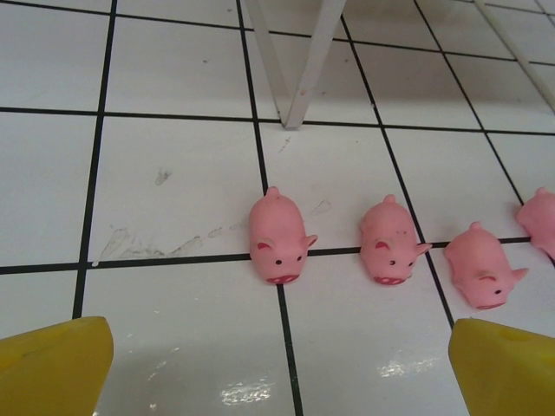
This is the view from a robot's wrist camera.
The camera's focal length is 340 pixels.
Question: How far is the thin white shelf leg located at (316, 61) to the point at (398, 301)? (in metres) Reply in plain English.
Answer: In the real scene, the thin white shelf leg located at (316, 61) and the point at (398, 301) are separated by 0.146 m, point to point.

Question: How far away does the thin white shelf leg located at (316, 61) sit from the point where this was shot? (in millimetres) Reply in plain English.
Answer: Relative to the camera, the thin white shelf leg located at (316, 61) sits at a depth of 193 mm.

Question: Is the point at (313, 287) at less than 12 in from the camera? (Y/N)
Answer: Y

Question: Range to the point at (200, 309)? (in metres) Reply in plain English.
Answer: The point at (200, 309) appears at a camera distance of 0.172 m.

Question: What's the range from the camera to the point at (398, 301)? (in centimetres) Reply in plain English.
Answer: The estimated depth of the point at (398, 301) from the camera is 19.8 cm.

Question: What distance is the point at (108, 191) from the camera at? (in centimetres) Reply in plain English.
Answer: The distance from the camera to the point at (108, 191) is 19.1 cm.

